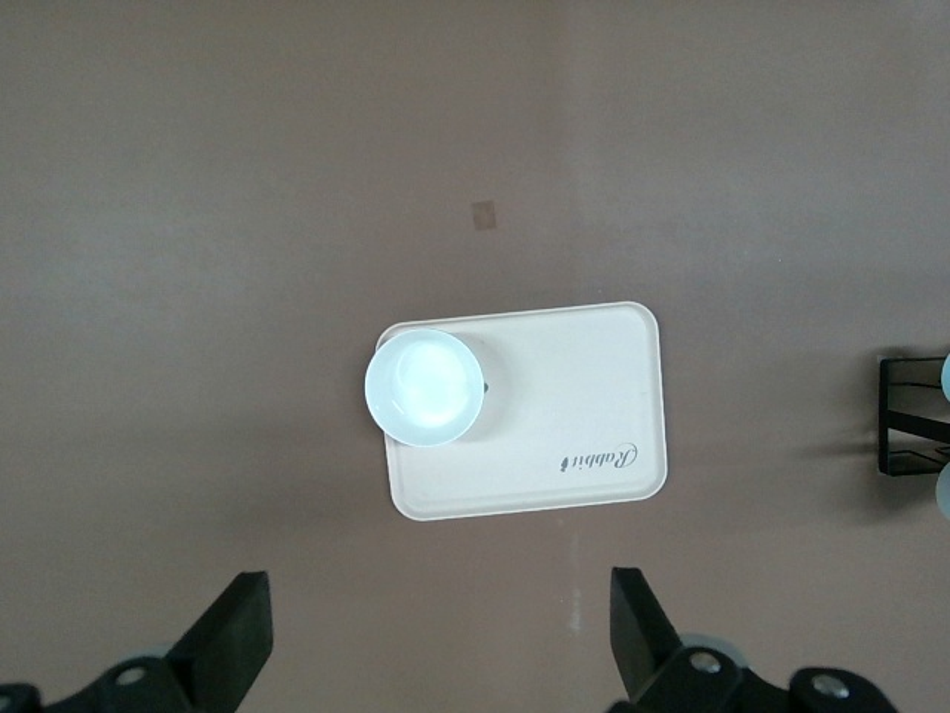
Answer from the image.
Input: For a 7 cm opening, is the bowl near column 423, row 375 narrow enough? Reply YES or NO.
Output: NO
